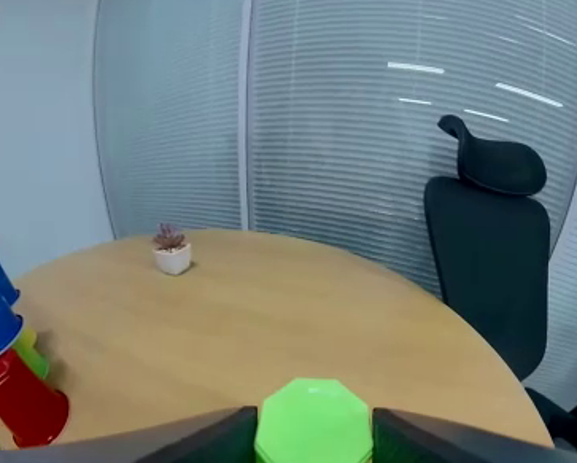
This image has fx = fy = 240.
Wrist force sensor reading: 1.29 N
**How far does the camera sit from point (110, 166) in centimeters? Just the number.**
131.1

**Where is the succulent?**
The succulent is in a white pot on the table.

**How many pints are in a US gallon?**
8 pints

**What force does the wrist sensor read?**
1.29 N

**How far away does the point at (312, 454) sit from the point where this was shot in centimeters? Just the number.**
6.4

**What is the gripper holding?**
A bright green object

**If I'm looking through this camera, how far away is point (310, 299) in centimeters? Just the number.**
35.8

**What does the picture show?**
A round-edged wooden table with a small potted plant and some colorful cups, with a black office chair and closed blinds behind it.

